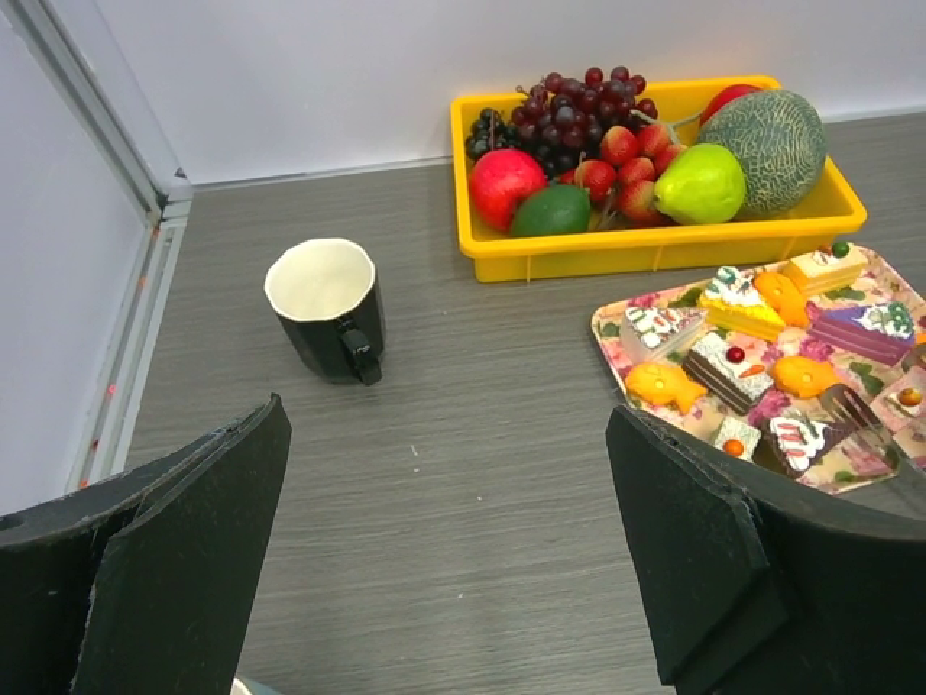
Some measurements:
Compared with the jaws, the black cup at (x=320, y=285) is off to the left.
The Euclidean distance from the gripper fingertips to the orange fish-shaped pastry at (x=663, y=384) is 35.6 cm.
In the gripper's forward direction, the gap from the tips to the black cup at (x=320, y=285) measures 25.3 cm.
